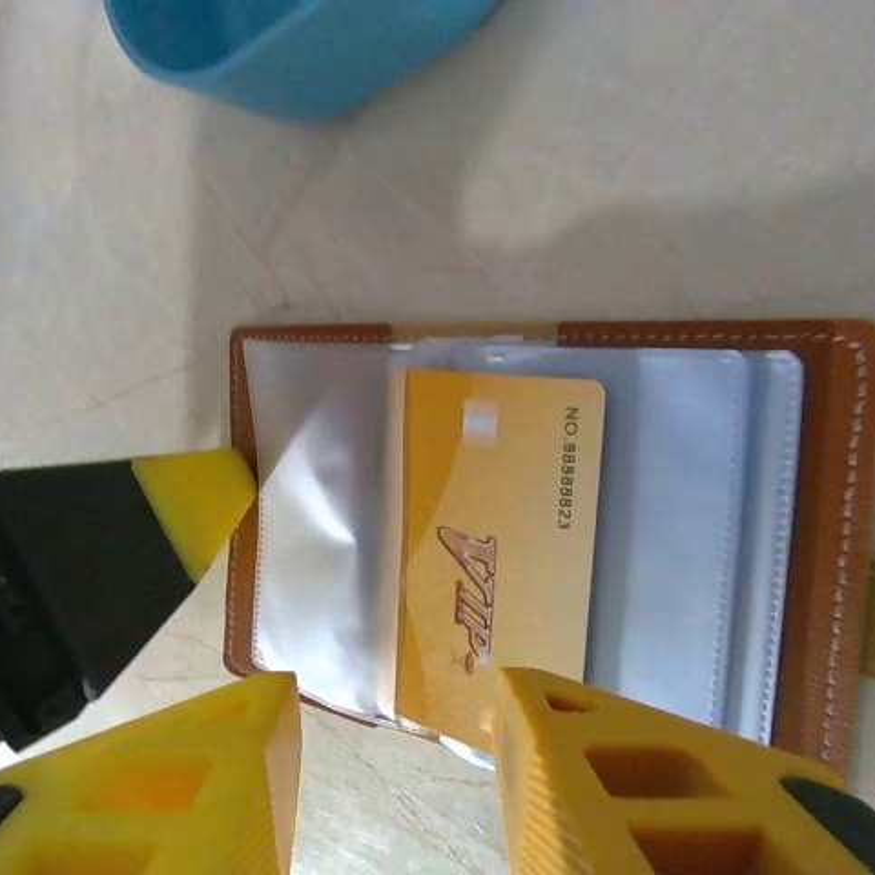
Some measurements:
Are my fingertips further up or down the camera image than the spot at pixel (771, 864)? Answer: up
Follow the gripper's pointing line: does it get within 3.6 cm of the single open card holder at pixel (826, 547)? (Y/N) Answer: N
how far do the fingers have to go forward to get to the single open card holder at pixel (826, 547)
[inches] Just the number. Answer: 1.4
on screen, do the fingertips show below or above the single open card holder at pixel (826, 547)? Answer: below
